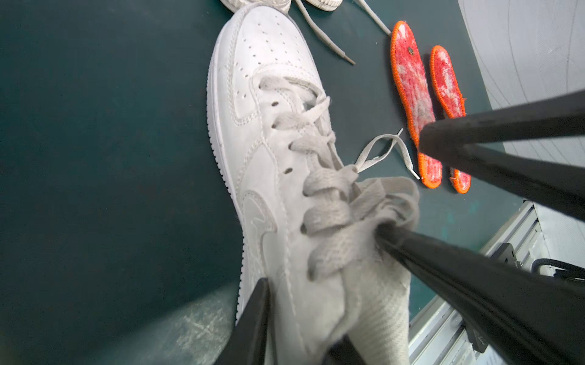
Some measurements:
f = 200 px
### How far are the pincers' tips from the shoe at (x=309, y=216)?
About 39 mm.

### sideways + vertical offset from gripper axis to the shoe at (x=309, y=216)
8 mm to the right, 37 mm up.

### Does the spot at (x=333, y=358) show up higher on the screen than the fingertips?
No.

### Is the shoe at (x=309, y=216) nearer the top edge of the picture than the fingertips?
Yes.

